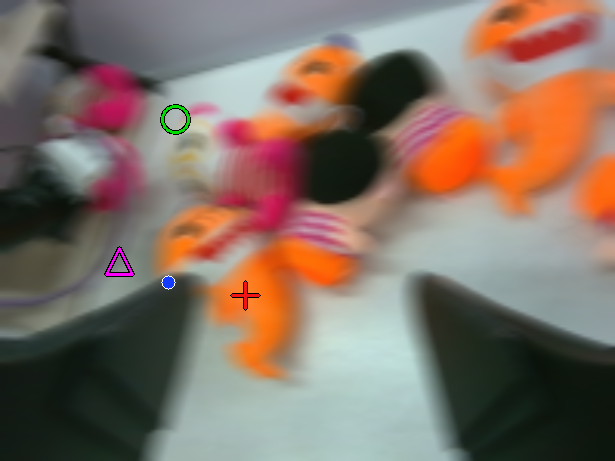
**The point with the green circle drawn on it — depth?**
69.0 centimeters

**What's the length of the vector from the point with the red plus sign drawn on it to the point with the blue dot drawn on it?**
28.6 centimeters

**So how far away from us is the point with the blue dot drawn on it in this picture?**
12.9 centimeters

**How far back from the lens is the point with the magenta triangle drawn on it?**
59.8 centimeters

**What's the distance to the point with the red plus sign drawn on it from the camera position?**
40.9 centimeters

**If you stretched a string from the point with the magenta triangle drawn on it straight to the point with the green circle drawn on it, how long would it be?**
27.3 centimeters

